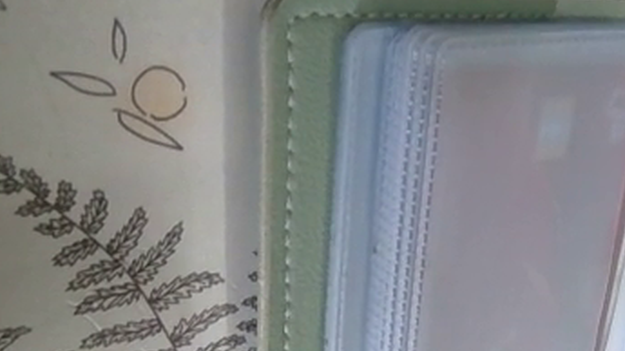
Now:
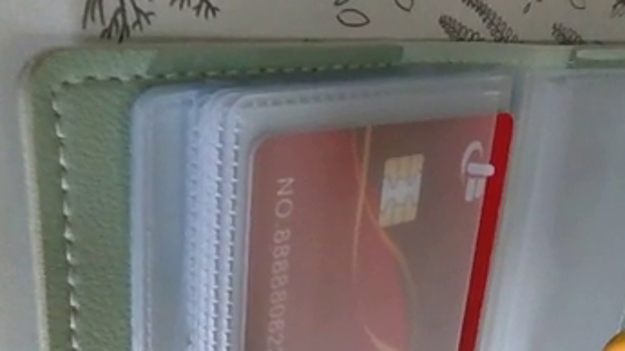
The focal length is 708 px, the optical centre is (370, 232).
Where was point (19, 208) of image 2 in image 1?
[237, 149]
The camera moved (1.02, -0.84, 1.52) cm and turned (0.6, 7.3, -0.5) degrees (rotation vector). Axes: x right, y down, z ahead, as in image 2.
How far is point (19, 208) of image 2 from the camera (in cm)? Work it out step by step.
In image 1: (237, 149)
Lens distortion: small
Corrected for the turn = (237, 149) rotated by (-0.6, -7.3, 0.5) degrees = (142, 152)
Shift in x = 142 - 19 = 123 px
Pixels from centre = 142 - 370 = -228 px
Depth = (focal length * move right - pixels from centre * move ahead) / shift = (708 * 1.02 - (-228) * 1.52) / 123 = (722.16 - (-346.56)) / 123 = 1068.72 / 123 = 8.7 cm
